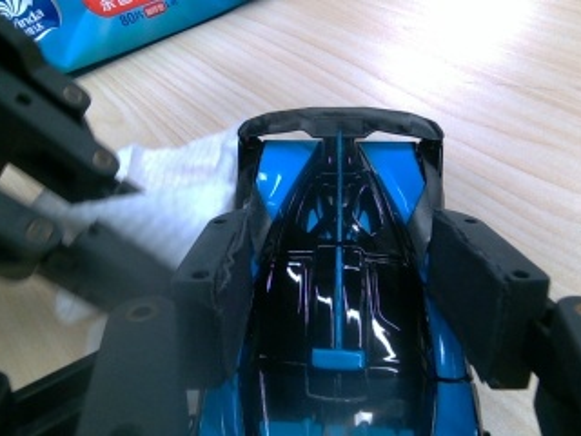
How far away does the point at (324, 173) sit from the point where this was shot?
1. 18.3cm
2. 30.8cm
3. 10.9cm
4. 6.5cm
3
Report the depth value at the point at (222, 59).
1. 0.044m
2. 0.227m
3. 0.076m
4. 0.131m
2
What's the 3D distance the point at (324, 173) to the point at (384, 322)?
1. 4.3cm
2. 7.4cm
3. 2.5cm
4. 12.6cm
1
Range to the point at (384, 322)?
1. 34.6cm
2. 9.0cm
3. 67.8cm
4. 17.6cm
2
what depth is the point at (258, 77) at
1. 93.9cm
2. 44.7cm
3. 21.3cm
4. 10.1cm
3
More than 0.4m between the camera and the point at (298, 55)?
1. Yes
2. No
2
